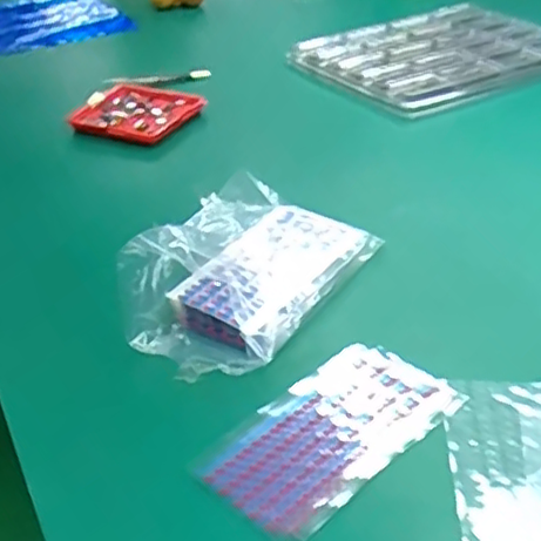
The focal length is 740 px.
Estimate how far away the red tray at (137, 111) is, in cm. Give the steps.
Endpoints: (68, 123), (206, 100)
True size ≈ 13.5 cm
Apparent size = √((206 - 68)² + (123 - 100)²) = 140 px
Depth = focal length × true size / apparent size = 740 × 13.5 / 140 = 71.4 cm
